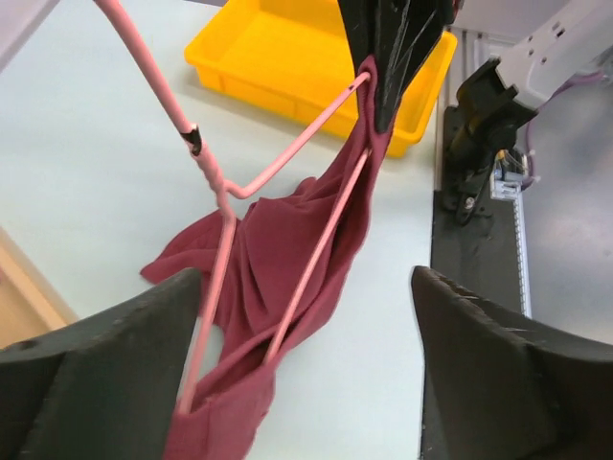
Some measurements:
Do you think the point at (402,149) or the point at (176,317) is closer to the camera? the point at (176,317)
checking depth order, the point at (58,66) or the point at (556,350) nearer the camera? the point at (556,350)
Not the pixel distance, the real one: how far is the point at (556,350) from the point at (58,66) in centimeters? 75.5 cm
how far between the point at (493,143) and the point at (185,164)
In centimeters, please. 41.4 cm
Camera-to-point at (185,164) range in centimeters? 53.3 cm
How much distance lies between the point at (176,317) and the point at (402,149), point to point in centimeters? 47.6 cm
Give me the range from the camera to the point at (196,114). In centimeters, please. 57.5 cm
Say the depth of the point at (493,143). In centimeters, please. 46.6 cm
